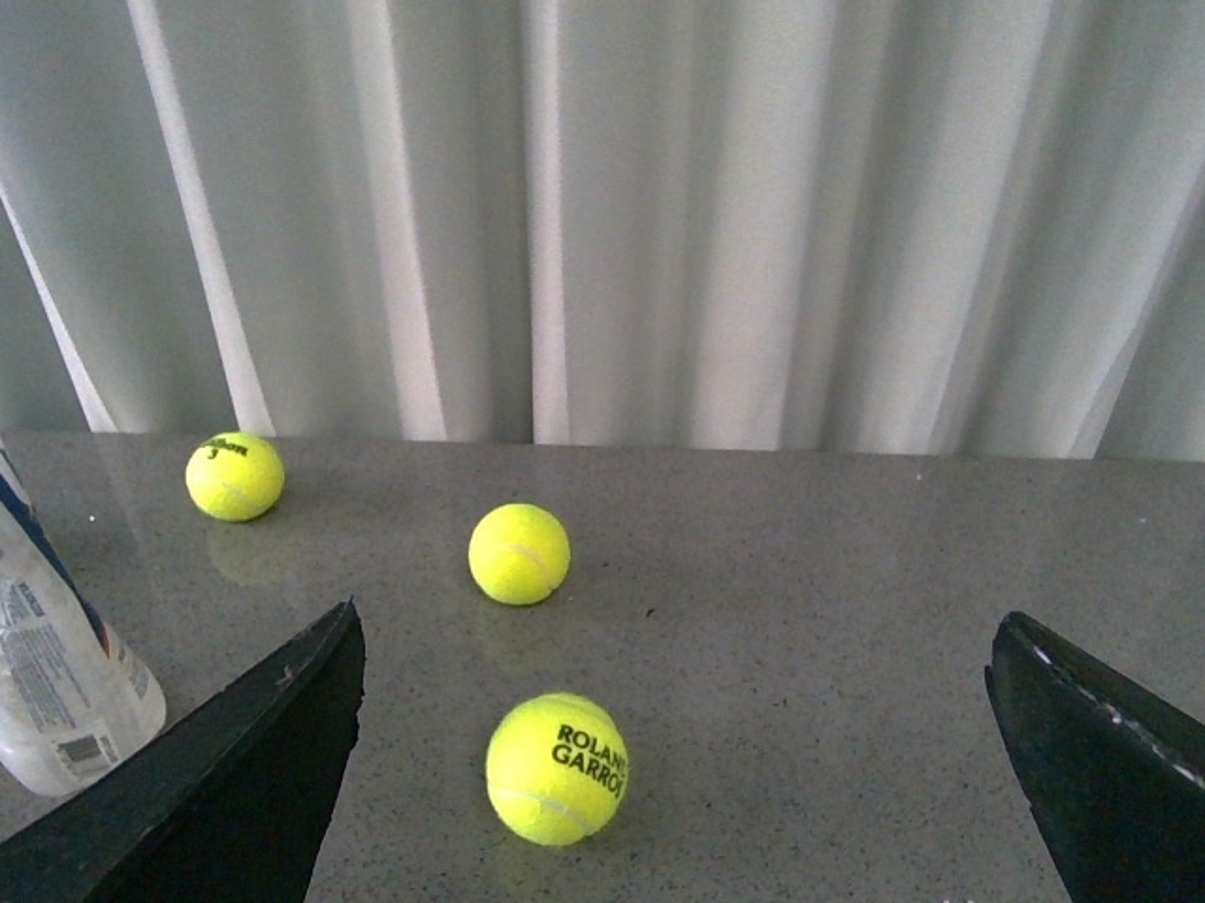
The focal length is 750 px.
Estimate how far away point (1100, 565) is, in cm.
57.1
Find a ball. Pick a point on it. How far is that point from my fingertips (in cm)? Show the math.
Where the fingertips would meet: pixel (662, 628), depth ≈ 10.0 cm
Ball: pixel (558, 753), depth ≈ 33.3 cm
Forward = object depth - fingertip depth = 33.3 - 10.0 = 23.3 cm
Right of the fingertips ≈ -2.8 cm
Down from the fingertips ≈ 10.8 cm
Straight-line distance = sqrt(forward^2 + right^2 + down^2) = sqrt(23.3^2 + (-2.8)^2 + 10.8^2) = 25.8 cm
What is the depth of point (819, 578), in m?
0.546
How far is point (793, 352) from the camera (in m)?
0.689
